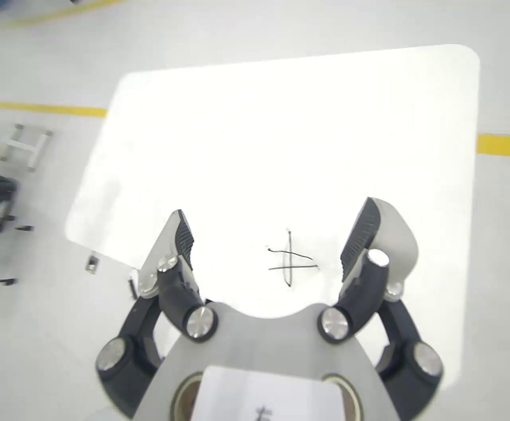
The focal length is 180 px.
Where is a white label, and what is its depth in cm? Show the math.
Position in the image: (229, 394)
Opposite edges: (198, 393), (341, 393)
Apparent size = 341 - 198 = 143 px
Actual size ≈ 3.5 cm
Distance = focal length · actual size / apparent size = 180 · 3.5 / 143 = 4.4 cm
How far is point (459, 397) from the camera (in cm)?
26.2
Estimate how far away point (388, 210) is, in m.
0.09
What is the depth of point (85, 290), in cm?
54.2
